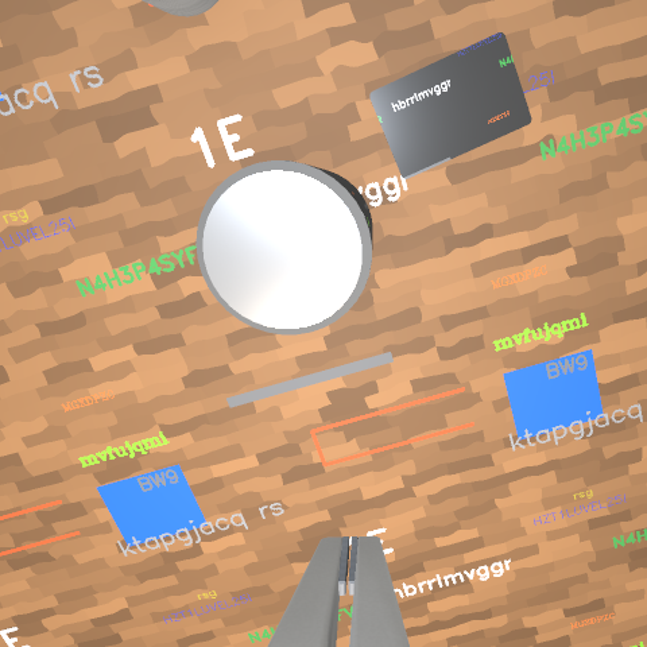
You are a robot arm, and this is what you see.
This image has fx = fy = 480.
Question: What's the depth of the card at column 452, row 105 in this frame? Tell me briefly.
Answer: 287 millimeters or so.

Question: vertical offset, wrist-cam image, gripper line to the can at column 286, row 245
Tell me briefly.
Answer: Roughly 80 millimeters up.

Question: Figure out the distance from the fingertips to the point at column 240, row 295. Tell me briefly.
Answer: Estimated at 111 millimeters.

Question: The card at column 452, row 105 — how much sideways and how much up or down to line up? Tell me briefly.
Answer: It needs 54 millimeters right and 150 millimeters up.

